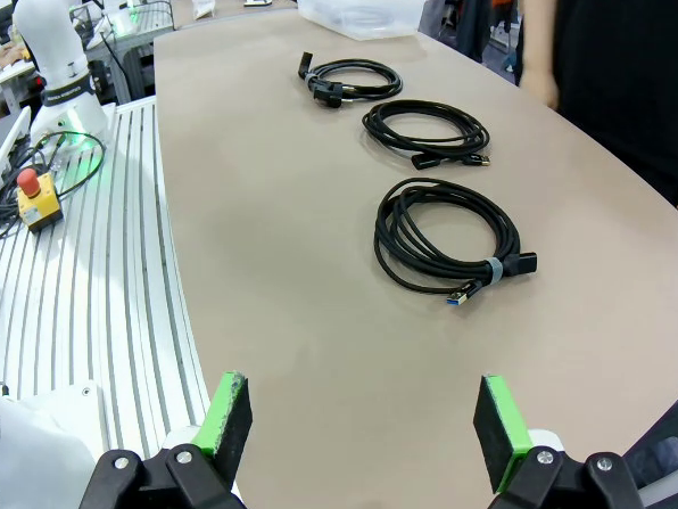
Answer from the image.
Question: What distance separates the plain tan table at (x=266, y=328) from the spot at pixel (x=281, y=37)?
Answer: approximately 74.4 centimeters

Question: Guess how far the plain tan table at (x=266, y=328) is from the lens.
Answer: approximately 30.8 centimeters

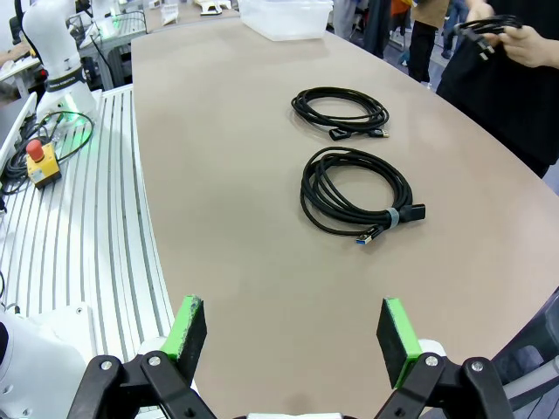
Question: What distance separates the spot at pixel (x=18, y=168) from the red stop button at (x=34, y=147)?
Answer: approximately 17.2 centimeters

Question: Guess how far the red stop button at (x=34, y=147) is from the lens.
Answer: approximately 53.3 centimeters

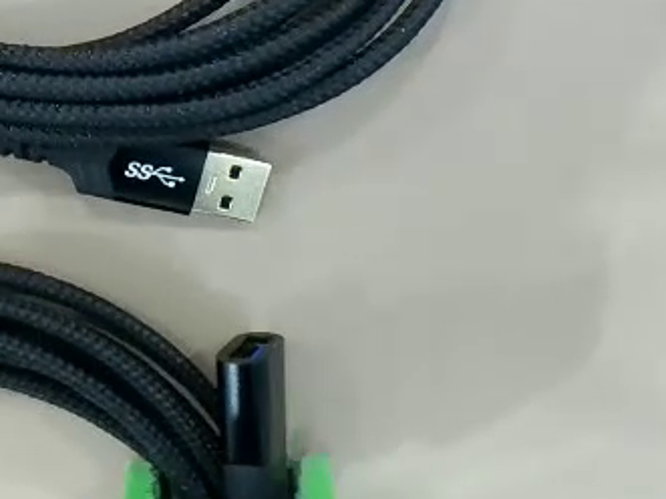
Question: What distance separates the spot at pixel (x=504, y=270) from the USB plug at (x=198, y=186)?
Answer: approximately 6.5 centimeters

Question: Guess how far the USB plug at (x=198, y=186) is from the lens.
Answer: approximately 12.7 centimeters

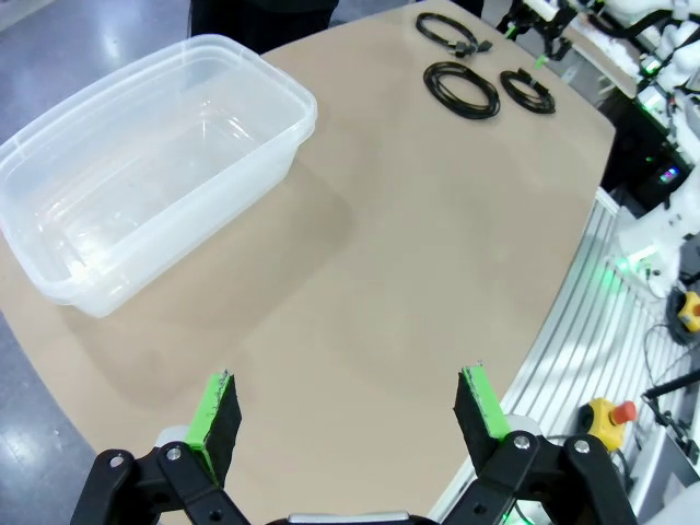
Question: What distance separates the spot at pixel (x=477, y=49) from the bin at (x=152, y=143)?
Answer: approximately 71.5 centimeters

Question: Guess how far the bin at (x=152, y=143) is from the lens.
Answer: approximately 44.8 centimeters

